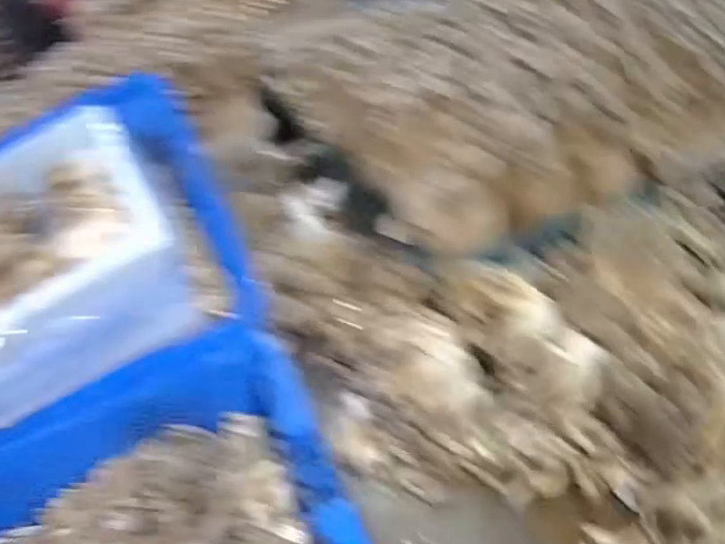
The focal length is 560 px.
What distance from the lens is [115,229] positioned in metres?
0.587

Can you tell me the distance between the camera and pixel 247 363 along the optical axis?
0.642m

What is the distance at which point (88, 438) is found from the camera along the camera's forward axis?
26.19 inches

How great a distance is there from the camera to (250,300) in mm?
705

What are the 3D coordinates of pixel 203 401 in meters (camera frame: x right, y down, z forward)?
(-0.214, 0.174, 0.722)

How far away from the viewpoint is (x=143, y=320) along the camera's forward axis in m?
0.567

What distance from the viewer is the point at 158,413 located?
702mm

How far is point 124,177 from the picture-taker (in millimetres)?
644

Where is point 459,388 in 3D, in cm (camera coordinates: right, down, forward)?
(11.4, 13.1, 63.6)

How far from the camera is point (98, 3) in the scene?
1.415 meters

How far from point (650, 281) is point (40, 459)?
34.73 inches

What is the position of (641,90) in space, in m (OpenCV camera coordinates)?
(0.396, -0.269, 0.695)

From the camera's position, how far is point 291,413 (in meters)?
0.583
